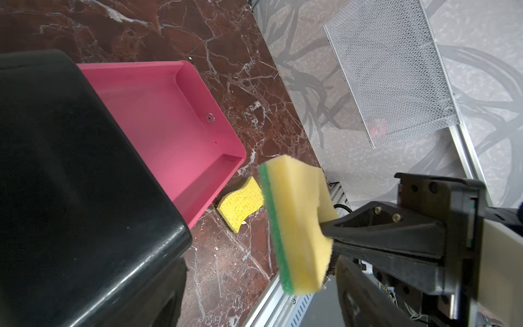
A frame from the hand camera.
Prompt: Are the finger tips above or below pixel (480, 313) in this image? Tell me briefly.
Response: In the image, the finger tips are above pixel (480, 313).

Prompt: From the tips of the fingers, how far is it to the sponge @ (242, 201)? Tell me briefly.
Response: Close to 31.1 centimetres.

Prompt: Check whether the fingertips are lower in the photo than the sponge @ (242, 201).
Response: Yes.

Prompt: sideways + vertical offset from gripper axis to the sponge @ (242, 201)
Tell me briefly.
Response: Shift 3.9 centimetres left and 16.5 centimetres down.

